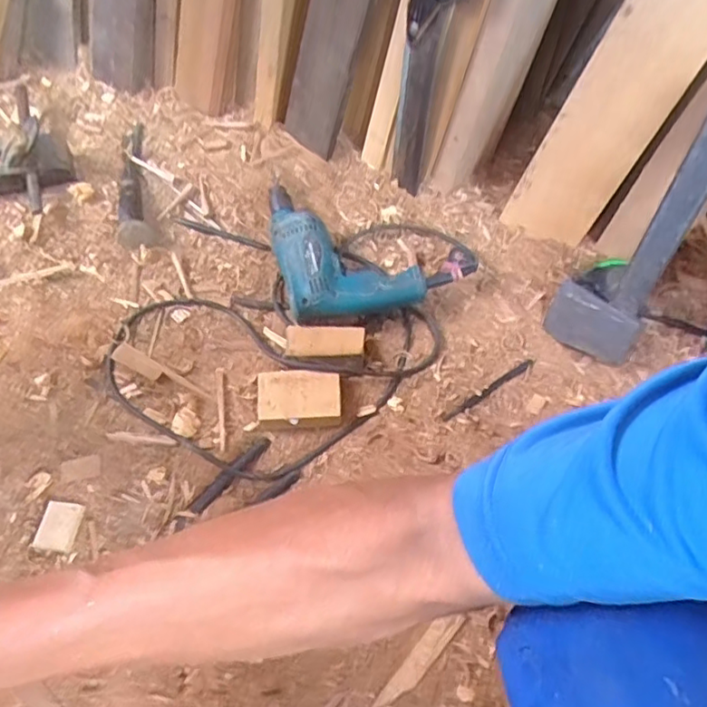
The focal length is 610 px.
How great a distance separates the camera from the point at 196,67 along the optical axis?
87.3 centimetres

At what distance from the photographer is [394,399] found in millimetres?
735

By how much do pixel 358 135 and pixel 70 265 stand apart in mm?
426

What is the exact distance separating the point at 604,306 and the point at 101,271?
2.080 feet

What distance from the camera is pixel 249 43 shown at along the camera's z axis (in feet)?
2.717

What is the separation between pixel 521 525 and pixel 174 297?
24.67 inches

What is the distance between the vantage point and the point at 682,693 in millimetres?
239

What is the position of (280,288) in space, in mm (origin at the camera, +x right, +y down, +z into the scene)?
(-94, -84, 792)

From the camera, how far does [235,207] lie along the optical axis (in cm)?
84.7

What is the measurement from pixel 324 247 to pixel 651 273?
1.242 ft

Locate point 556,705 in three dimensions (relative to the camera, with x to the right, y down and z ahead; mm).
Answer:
(86, 149, 260)

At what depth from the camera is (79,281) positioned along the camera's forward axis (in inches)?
31.37

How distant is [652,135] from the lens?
81.8 cm

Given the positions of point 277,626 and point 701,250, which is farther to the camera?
point 701,250

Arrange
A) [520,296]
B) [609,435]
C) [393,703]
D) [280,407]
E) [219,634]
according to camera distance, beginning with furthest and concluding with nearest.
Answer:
1. [520,296]
2. [280,407]
3. [393,703]
4. [219,634]
5. [609,435]

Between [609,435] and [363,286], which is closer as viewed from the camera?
[609,435]

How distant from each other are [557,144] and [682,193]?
178 millimetres

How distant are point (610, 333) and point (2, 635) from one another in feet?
2.168

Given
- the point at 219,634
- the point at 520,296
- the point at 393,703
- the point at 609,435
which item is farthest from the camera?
the point at 520,296

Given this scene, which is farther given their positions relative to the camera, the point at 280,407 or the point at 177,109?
the point at 177,109

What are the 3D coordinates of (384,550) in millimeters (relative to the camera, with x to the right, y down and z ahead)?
(15, 94, 291)

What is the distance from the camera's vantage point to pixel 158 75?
91.1 cm

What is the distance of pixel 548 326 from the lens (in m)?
0.764
